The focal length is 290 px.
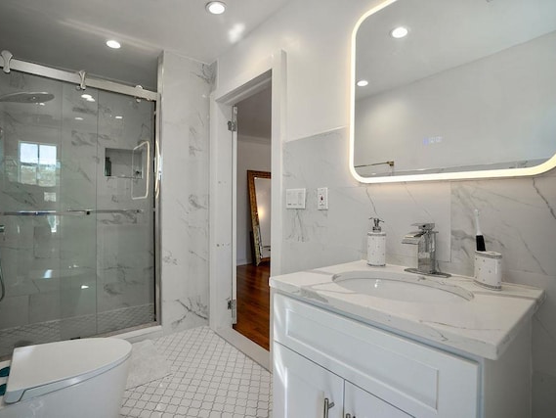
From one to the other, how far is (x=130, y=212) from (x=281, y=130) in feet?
5.31

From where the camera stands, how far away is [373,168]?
1307 mm

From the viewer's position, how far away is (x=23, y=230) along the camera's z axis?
2159 mm

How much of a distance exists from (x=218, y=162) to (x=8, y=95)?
5.02ft

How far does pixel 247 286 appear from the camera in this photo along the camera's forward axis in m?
3.69

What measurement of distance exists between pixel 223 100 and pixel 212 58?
39 centimetres

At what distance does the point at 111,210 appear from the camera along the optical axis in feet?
8.12

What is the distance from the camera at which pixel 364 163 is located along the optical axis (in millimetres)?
1339

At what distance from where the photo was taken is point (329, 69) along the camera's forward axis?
150 cm

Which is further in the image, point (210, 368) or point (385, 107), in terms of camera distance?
point (210, 368)

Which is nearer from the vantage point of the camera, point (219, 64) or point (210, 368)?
point (210, 368)

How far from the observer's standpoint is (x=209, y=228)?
2.47m

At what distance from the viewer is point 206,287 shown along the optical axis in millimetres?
2485

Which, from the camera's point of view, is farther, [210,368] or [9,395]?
[210,368]

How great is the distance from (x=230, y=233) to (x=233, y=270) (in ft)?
1.06

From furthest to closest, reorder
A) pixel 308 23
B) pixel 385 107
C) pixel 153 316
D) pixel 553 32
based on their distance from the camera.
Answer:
pixel 153 316
pixel 308 23
pixel 385 107
pixel 553 32

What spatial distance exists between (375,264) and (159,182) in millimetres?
1770

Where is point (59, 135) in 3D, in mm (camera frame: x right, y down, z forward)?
(-1757, -587, 2257)

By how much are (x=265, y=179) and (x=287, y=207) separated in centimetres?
354

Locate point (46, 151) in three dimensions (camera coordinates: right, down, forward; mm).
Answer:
(-1817, -451, 2202)

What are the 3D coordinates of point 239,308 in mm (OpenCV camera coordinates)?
(-388, 1002, 2901)

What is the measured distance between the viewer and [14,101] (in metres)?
2.03

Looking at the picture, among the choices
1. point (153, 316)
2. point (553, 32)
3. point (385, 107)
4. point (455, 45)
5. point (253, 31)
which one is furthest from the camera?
point (153, 316)
